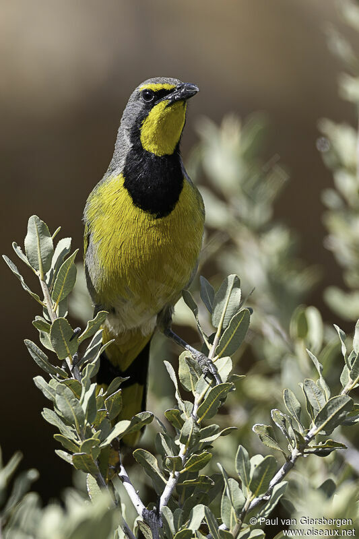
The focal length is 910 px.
Determine whether the perched bird located at x=143, y=233 is narrower than 13 cm. Reply YES or NO.
YES
Depth of the perched bird located at x=143, y=233 from the viewer? Reply in plain English.
It's roughly 46.9 cm from the lens.
